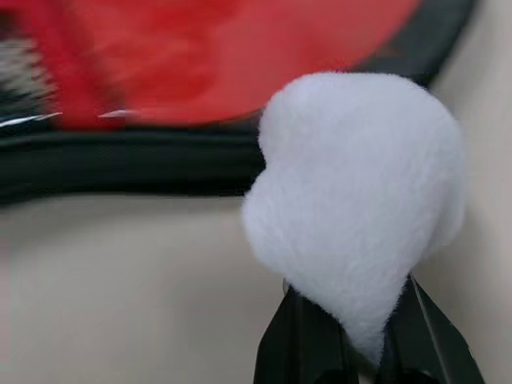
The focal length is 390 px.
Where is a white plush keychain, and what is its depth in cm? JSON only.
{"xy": [356, 196], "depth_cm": 6.2}
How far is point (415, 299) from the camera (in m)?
0.070
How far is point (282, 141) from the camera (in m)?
0.069
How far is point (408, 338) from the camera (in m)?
0.061
